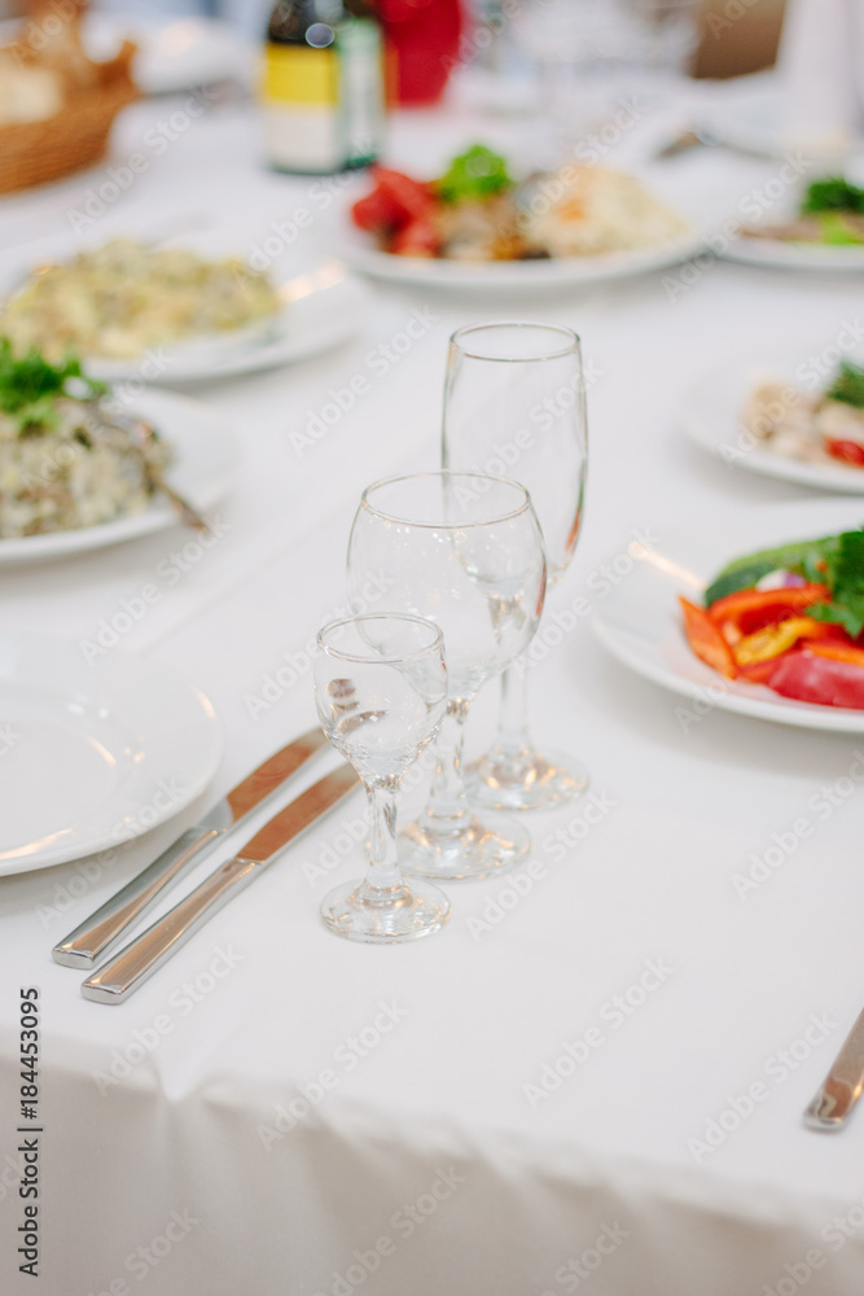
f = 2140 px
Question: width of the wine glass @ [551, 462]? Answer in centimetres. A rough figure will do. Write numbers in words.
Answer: Five centimetres.

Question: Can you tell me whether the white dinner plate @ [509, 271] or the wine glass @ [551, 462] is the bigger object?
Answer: The white dinner plate.

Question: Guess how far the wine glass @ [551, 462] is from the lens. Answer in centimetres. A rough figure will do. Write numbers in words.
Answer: Eighty-one centimetres.

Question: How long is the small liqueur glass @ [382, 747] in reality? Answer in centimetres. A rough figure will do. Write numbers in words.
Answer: Eleven centimetres.

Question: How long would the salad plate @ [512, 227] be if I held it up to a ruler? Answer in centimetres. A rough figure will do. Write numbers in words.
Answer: Twenty-five centimetres.

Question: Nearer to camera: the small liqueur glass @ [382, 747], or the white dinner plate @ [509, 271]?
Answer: The small liqueur glass.

